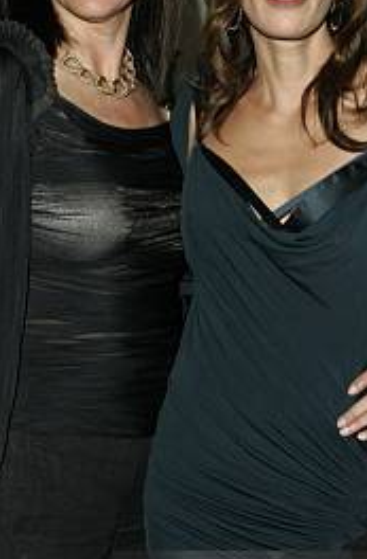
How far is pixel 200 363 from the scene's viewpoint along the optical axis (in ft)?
5.03

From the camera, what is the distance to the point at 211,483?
1.53m

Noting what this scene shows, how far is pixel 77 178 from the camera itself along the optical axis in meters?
1.50

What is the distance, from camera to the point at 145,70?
5.69 ft

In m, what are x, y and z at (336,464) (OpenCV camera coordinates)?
(0.19, 0.23, 1.53)

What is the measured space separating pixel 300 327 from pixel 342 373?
0.08 meters

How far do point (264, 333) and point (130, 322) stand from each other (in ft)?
0.57

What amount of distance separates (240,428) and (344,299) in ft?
0.67

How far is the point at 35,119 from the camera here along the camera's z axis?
1493 mm

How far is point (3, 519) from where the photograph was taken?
1503 millimetres

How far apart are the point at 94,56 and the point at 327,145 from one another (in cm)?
34

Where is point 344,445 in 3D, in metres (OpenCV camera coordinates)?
(0.20, 0.21, 1.52)

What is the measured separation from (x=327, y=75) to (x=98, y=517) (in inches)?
24.9

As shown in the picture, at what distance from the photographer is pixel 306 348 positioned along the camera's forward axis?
1486mm

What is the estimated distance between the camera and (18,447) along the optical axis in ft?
4.99

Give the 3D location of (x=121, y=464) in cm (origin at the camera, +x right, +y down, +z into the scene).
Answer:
(-8, 24, 158)

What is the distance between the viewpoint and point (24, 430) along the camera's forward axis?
1524mm

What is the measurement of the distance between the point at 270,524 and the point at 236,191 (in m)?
0.41
